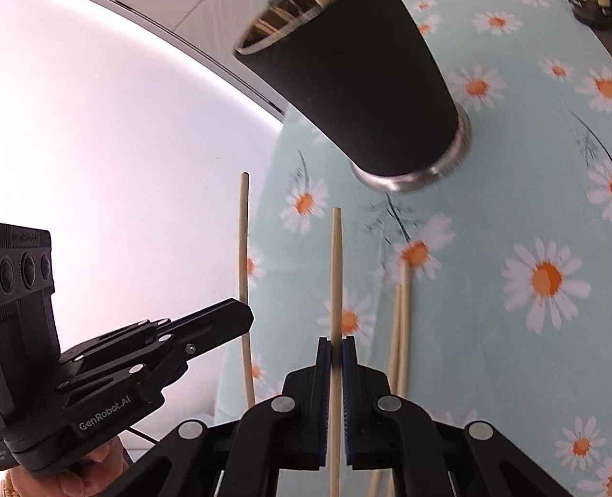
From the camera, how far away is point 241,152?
1.600 meters

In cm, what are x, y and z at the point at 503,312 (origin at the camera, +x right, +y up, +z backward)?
(12.6, -3.9, -15.6)

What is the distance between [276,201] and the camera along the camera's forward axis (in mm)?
337

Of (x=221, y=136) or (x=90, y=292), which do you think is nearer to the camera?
(x=90, y=292)

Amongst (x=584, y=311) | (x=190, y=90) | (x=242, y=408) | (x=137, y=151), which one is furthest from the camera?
(x=190, y=90)

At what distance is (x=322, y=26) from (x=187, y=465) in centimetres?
17.3

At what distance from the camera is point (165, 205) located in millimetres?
1291

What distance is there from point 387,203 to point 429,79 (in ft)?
0.365

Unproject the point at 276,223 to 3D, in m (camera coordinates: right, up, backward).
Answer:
(-0.033, 0.027, -0.324)

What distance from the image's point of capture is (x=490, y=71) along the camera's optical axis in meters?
0.207

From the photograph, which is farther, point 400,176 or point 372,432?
point 400,176

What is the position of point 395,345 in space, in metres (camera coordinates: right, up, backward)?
(0.064, -0.069, -0.197)

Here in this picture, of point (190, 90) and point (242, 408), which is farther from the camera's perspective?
point (190, 90)

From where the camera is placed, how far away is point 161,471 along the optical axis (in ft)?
0.166

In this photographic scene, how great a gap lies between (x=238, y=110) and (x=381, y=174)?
157.8 cm

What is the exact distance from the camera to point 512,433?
123 millimetres

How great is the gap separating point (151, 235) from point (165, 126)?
1.734 feet

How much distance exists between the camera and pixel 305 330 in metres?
0.254

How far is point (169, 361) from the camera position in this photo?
0.120 metres

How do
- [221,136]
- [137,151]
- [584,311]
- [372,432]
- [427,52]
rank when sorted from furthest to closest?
[221,136], [137,151], [427,52], [584,311], [372,432]

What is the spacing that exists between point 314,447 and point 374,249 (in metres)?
0.189

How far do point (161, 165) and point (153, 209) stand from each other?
0.212m

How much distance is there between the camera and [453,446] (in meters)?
0.057
